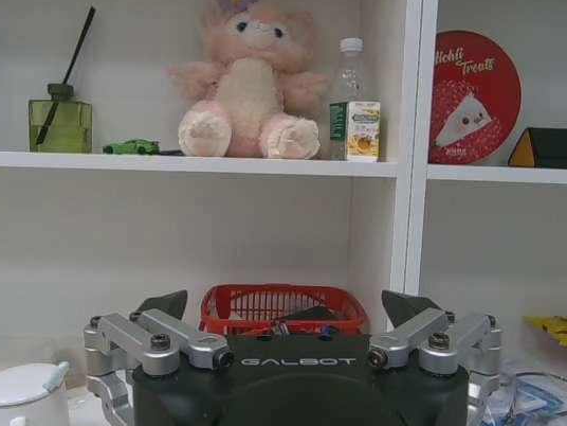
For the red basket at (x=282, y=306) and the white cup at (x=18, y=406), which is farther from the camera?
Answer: I'd go with the red basket.
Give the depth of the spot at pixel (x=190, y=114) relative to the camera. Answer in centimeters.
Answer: The camera is 53.8 centimeters from the spot at pixel (x=190, y=114).
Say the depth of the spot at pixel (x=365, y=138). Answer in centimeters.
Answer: The camera is 55.8 centimeters from the spot at pixel (x=365, y=138).
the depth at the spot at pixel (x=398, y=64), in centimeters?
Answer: It's roughly 52.9 centimeters from the lens.
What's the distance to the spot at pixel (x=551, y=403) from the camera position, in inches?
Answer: Depth: 23.2 inches.
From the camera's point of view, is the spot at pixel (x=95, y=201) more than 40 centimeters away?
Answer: yes
